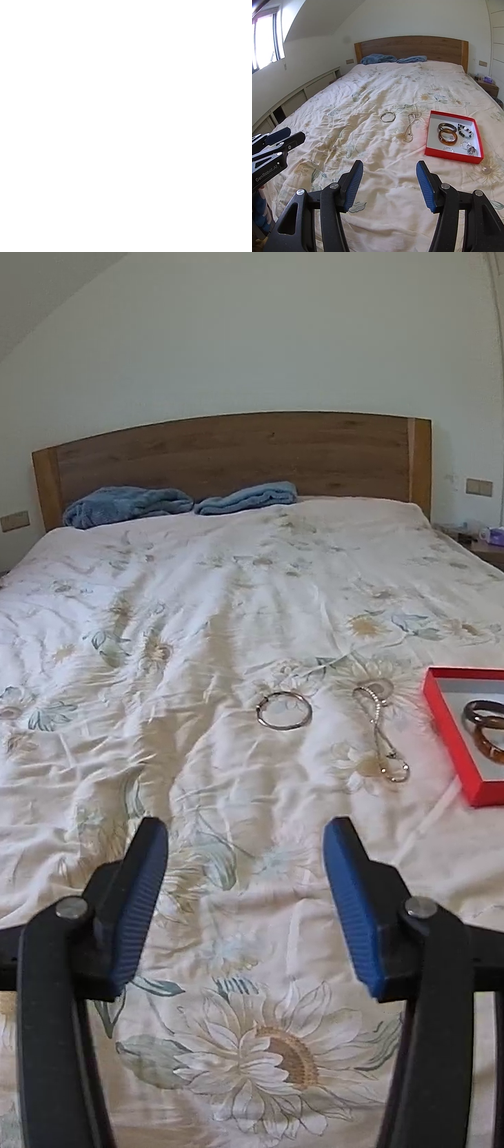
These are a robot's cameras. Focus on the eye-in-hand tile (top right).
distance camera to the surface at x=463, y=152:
32 centimetres.
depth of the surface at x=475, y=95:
61 centimetres.
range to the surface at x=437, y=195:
6 centimetres.
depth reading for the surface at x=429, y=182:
8 centimetres.
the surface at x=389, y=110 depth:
59 centimetres.
